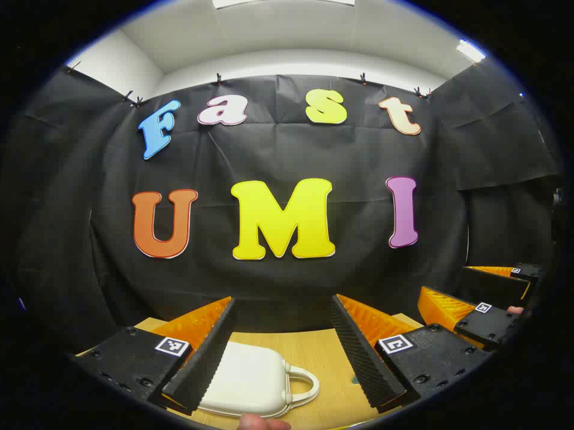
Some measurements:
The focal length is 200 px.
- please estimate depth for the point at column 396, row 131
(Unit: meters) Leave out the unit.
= 0.672
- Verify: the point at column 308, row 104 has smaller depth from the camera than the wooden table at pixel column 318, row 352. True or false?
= False
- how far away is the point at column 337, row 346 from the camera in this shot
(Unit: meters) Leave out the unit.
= 0.466
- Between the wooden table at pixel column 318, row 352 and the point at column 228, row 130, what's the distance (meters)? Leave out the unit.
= 0.938
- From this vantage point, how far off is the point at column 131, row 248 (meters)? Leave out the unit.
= 0.559
